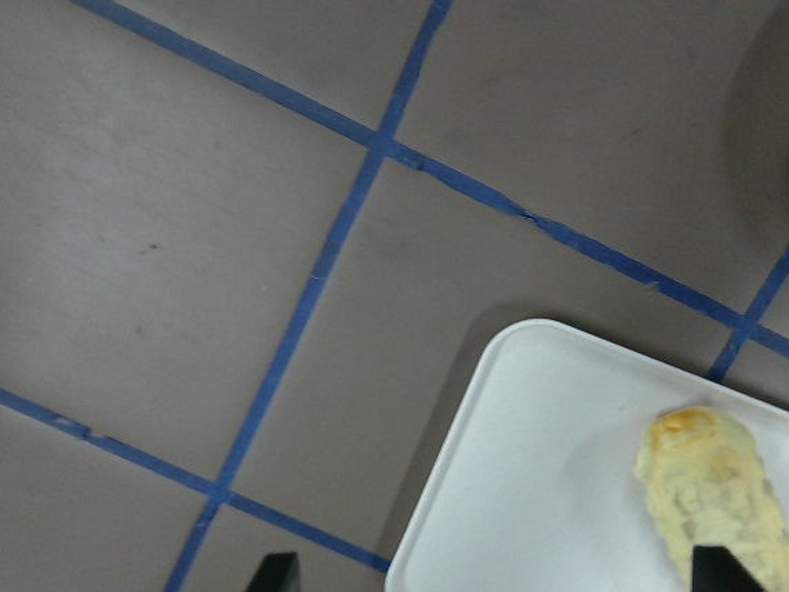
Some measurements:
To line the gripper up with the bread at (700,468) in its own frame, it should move 12.8 centimetres right and 3.9 centimetres down.
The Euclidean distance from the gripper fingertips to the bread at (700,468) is 23.2 centimetres.
